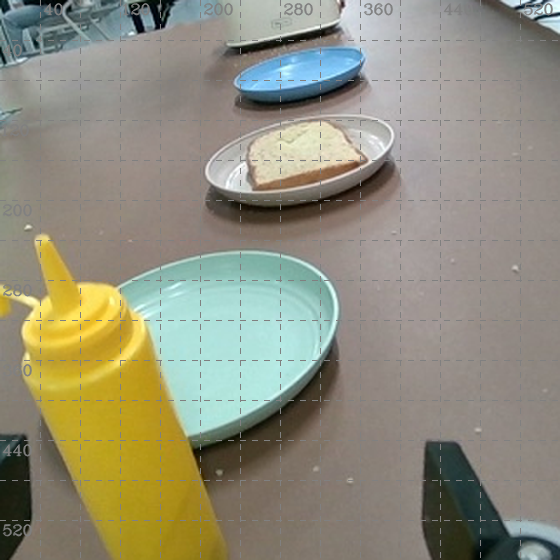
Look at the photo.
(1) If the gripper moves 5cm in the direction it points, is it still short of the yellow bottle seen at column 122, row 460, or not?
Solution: yep
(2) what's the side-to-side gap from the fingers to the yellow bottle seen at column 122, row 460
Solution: left 4.6cm
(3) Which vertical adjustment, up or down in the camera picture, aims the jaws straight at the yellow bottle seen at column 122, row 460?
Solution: down
